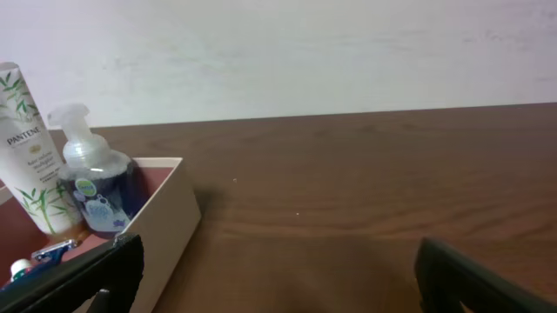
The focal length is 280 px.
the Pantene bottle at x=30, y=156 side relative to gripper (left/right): Left
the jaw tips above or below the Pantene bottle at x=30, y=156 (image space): Below
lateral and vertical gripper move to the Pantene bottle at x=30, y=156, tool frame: 253 millimeters to the left, 49 millimeters down
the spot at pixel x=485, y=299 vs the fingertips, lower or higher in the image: Lower
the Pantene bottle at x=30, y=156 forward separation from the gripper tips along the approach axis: 185 millimeters
